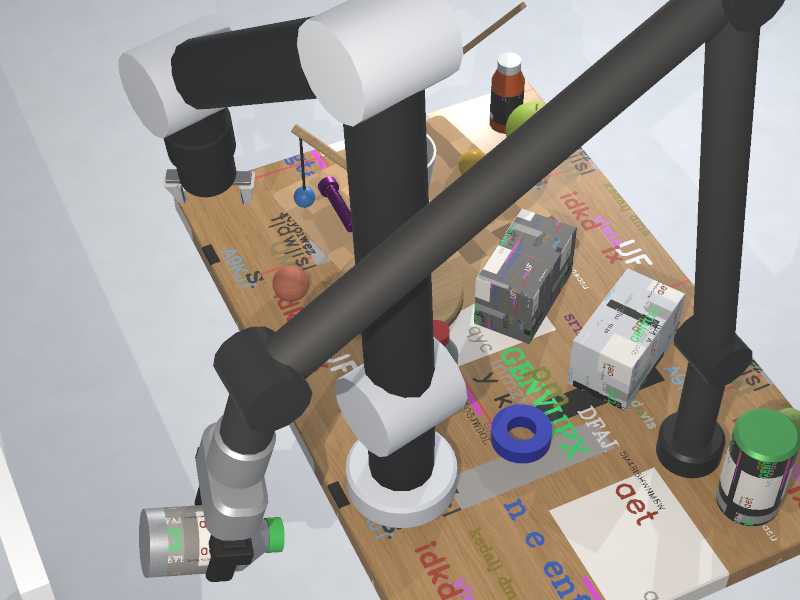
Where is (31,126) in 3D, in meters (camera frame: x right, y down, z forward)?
(-0.749, -0.353, 3.031)

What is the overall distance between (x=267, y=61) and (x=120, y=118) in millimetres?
1864

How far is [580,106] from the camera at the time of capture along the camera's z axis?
1083 millimetres

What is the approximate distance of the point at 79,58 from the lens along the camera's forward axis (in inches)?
124.96

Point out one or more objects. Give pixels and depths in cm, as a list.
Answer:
- box (524, 275): 167.4 cm
- can (757, 466): 146.5 cm

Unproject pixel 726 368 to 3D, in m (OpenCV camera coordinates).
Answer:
(0.318, 0.067, 1.454)

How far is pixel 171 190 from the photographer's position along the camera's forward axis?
160.7cm

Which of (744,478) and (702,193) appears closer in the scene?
(702,193)

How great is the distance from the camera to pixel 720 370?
1.450 metres

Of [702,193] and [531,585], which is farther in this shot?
[531,585]

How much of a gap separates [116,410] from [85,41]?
101.7 cm

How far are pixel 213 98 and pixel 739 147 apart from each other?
472mm

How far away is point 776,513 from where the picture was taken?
154.4cm

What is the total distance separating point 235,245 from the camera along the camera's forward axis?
181.7 cm

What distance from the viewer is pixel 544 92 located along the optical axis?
3.092 metres

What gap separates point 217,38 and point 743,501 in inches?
27.43

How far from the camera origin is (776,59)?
3158 mm

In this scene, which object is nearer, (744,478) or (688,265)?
(744,478)
